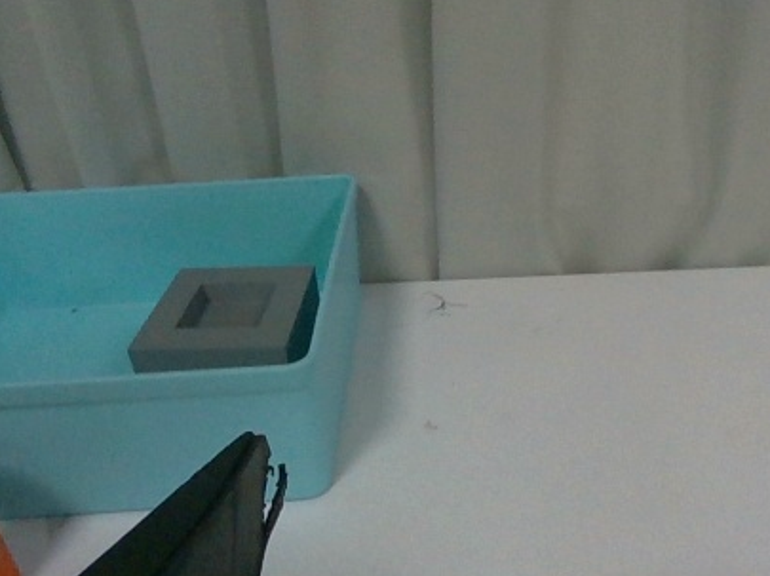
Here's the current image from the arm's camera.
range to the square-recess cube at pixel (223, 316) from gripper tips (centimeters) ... 40
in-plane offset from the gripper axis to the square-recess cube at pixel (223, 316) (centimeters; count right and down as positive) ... [-17, 19]
